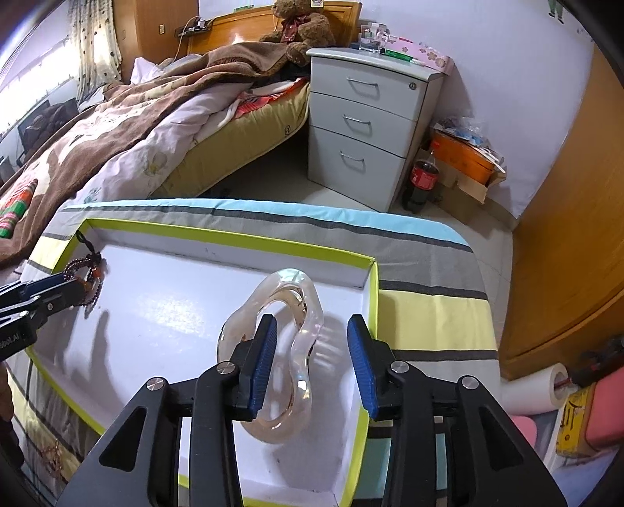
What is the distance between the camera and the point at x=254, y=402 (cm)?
6.4

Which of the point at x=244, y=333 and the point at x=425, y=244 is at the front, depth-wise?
point at x=244, y=333

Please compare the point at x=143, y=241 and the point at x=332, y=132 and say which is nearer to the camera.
point at x=143, y=241

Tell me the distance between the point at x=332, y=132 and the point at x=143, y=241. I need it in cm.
76.4

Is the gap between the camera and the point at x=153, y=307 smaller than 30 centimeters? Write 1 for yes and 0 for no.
1

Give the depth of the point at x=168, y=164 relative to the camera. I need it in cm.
44.7

